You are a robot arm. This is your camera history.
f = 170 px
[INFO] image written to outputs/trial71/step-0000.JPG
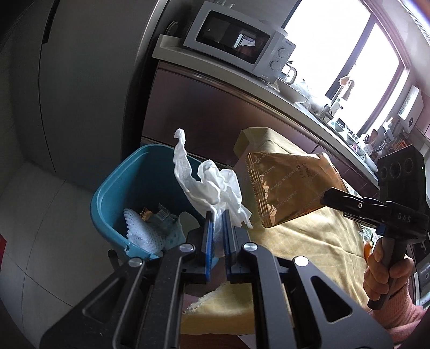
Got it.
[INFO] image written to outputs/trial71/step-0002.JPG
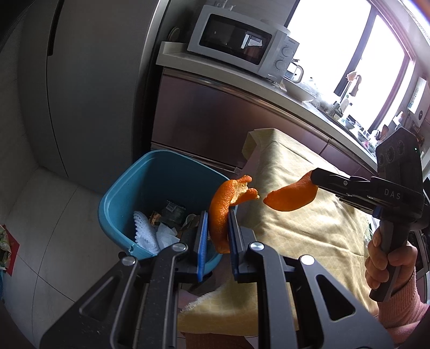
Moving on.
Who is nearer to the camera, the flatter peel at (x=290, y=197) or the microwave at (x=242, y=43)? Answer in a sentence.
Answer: It's the flatter peel.
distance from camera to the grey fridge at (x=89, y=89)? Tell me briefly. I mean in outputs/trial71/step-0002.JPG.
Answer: Looks like 389 mm.
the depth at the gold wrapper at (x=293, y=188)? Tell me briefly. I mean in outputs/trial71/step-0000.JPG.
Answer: 168 mm from the camera.
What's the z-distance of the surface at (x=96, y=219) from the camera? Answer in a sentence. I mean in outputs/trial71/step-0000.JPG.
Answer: The camera is 150 mm from the surface at (x=96, y=219).
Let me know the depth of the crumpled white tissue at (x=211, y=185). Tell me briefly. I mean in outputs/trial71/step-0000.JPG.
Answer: Somewhere near 126 mm.
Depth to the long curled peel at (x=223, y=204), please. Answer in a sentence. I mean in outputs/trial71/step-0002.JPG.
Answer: I'd estimate 123 mm.
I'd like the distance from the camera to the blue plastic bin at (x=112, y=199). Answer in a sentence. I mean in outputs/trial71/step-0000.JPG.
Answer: Its depth is about 220 mm.
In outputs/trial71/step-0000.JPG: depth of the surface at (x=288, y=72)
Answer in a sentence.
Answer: I'd say 825 mm.
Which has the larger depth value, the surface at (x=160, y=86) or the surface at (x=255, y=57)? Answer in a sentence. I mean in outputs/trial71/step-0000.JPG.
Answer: The surface at (x=255, y=57), it's more distant.
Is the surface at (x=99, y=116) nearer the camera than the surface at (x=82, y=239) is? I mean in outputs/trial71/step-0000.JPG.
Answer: Yep
